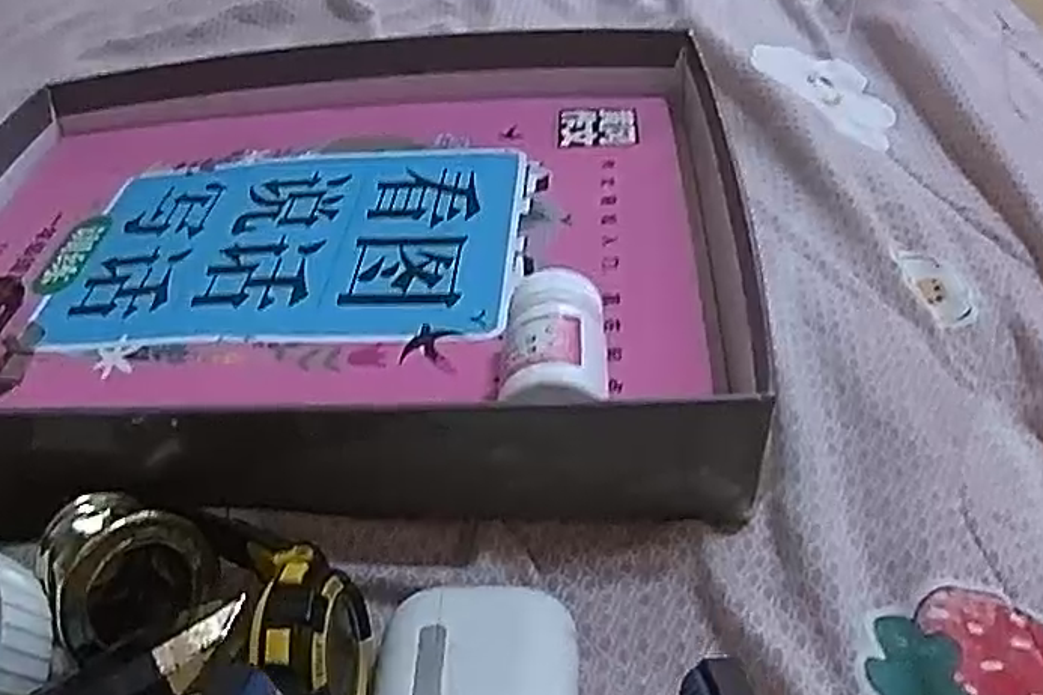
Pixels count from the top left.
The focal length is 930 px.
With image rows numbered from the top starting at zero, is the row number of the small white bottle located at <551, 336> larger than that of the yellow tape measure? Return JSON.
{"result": "no"}
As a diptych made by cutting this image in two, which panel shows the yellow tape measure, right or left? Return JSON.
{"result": "left"}
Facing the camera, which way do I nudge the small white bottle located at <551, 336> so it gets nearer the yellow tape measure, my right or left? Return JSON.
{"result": "right"}
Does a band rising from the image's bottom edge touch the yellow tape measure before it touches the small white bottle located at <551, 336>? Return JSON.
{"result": "yes"}
